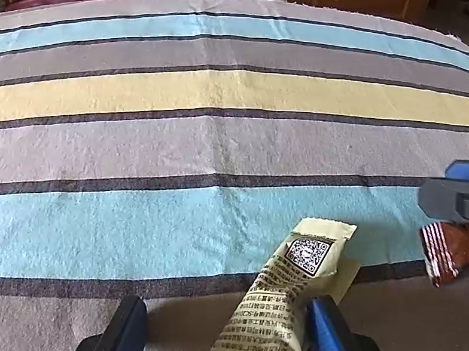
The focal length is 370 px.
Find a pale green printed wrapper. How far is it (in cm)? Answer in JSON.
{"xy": [271, 322], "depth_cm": 10.6}
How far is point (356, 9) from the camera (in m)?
1.155
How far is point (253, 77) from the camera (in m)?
0.227
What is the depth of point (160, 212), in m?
0.152
